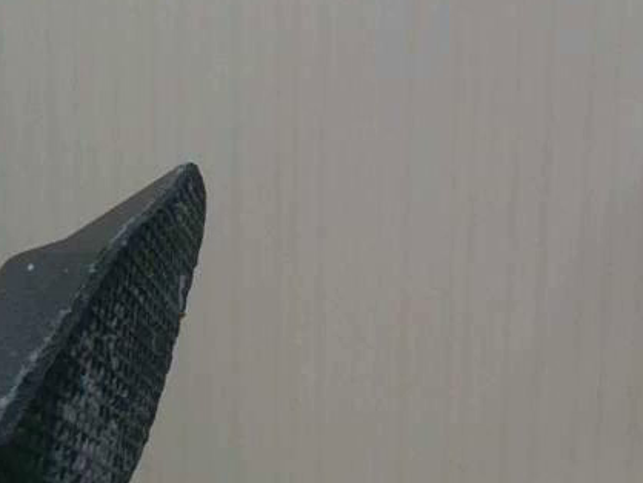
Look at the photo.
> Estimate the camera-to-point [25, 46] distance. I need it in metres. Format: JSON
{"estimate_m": 0.800}
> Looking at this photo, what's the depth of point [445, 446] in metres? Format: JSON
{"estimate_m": 0.792}
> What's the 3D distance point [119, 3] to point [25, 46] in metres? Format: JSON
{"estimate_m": 0.116}
